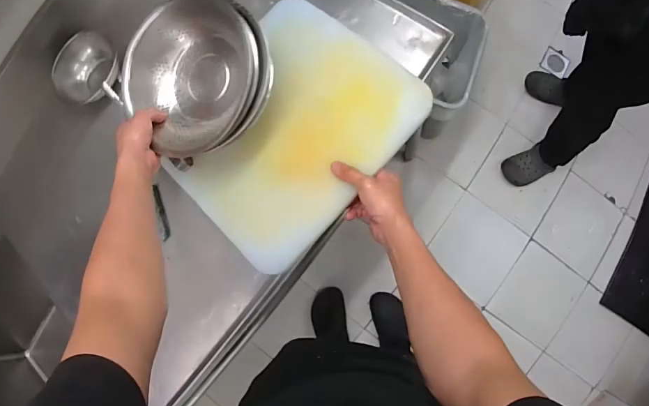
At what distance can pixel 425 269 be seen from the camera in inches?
20.52

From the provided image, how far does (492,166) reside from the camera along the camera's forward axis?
4.752 ft

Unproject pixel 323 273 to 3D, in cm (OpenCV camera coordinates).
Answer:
(-0.1, 24.7, 150.2)

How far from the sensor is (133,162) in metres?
0.55

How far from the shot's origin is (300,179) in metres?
0.66

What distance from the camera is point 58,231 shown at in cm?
75.0

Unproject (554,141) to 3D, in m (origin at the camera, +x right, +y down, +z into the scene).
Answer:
(0.798, -0.192, 1.317)

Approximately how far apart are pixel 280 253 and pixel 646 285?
1.50m

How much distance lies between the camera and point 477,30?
3.594 feet

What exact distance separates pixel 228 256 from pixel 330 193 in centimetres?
21.1

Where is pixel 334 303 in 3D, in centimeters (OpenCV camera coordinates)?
(3.8, 35.2, 147.9)

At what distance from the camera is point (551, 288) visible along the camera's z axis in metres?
1.39

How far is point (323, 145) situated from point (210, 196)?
20.4 centimetres

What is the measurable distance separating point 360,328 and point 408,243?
3.198 ft

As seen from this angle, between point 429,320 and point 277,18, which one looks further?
point 277,18

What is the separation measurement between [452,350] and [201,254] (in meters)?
0.46

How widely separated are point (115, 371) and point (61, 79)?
721 mm

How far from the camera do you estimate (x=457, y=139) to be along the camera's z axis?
1464 millimetres

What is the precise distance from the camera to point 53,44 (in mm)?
727
